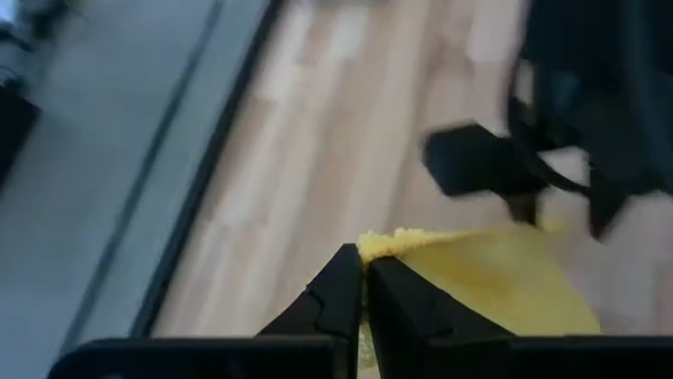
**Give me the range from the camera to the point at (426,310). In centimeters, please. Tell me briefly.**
Close to 7 centimetres.

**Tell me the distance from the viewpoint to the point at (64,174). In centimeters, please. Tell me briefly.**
Approximately 189 centimetres.

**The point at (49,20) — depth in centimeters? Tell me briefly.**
253 centimetres or so.

